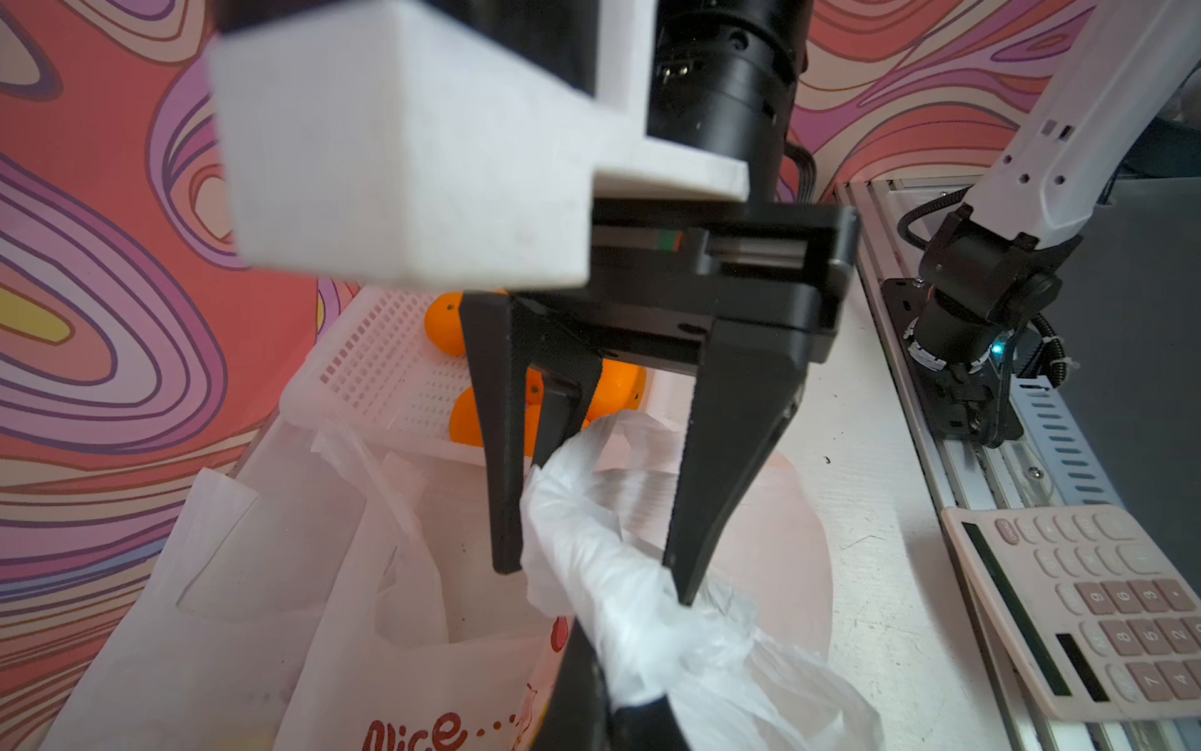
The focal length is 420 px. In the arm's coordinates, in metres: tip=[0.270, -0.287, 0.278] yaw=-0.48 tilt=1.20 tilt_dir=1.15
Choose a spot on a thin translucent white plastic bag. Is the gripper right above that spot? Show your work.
Thin translucent white plastic bag: pixel (627, 606)
Where the gripper would land: (658, 714)
Error right in the picture ≈ 0.006 m, ignoring height (the point only appears left of the landing spot because of the viewpoint)
Error up in the picture ≈ -0.003 m
Picture right, in the arm's axes = (cos(yaw), sin(yaw)) = (cos(-0.48), sin(-0.48)) = (0.887, -0.462)
Picture up, in the arm's axes = (-sin(yaw), cos(yaw)) = (0.462, 0.887)
Move = error right * picture right + error up * picture up = 0.006 * (0.887, -0.462) + (-0.003) * (0.462, 0.887) = (0.004, -0.005) m
Target = tip + move = (0.270, -0.287) + (0.004, -0.005) = (0.274, -0.292) m
Distance to move = sqrt(0.004^2 + (-0.005)^2) = 0.006 m
Lined up (within 0.02 m)? 0.006 < 0.02, so yes
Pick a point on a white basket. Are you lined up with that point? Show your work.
White basket: pixel (377, 377)
Where the gripper would land: (658, 714)
Error right in the picture ≈ -0.283 m
Error up in the picture ≈ 0.278 m
Picture right, in the arm's axes = (cos(yaw), sin(yaw)) = (cos(-0.48), sin(-0.48)) = (0.887, -0.462)
Picture up, in the arm's axes = (-sin(yaw), cos(yaw)) = (0.462, 0.887)
Move = error right * picture right + error up * picture up = -0.283 * (0.887, -0.462) + 0.278 * (0.462, 0.887) = (-0.123, 0.377) m
Target = tip + move = (0.270, -0.287) + (-0.123, 0.377) = (0.147, 0.090) m
Distance to move = sqrt((-0.123)^2 + 0.377^2) = 0.397 m
Lined up (within 0.02 m)? 0.397 >= 0.02, so no
